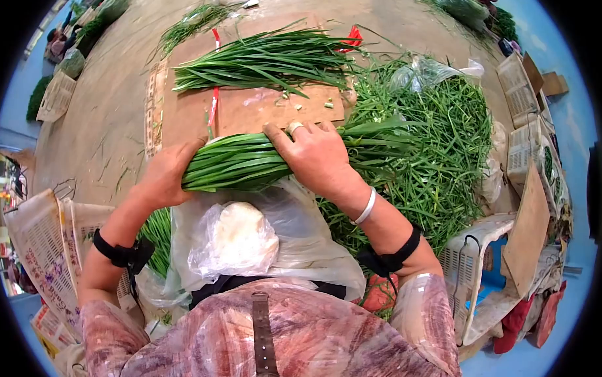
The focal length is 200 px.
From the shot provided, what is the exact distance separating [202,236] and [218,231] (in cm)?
3.5

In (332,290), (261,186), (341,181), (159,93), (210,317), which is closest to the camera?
(210,317)

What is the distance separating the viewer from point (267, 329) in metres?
0.18

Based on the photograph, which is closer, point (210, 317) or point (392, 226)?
point (210, 317)

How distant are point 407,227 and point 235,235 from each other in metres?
0.28

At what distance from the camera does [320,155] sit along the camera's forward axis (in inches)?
9.78

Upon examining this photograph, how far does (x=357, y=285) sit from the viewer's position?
414mm

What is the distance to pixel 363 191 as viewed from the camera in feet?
0.84

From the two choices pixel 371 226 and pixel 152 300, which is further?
pixel 152 300

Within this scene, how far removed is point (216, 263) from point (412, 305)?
309 mm

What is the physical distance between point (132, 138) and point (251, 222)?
1061mm

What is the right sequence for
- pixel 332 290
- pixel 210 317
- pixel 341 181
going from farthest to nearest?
1. pixel 332 290
2. pixel 341 181
3. pixel 210 317

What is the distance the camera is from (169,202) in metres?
0.27

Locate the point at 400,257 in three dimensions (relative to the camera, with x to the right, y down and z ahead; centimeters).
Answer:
(14.9, 10.1, 26.0)

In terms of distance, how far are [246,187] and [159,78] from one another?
1.724 feet

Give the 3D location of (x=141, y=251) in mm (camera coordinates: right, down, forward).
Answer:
(-268, 104, 247)

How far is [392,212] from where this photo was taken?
262mm

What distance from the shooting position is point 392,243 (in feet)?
0.84

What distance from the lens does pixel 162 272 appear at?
636mm

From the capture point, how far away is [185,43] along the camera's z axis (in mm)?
433

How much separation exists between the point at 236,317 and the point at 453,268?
83.8 cm

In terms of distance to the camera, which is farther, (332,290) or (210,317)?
(332,290)

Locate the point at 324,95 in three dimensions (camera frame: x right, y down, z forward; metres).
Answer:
(0.054, -0.214, 0.424)
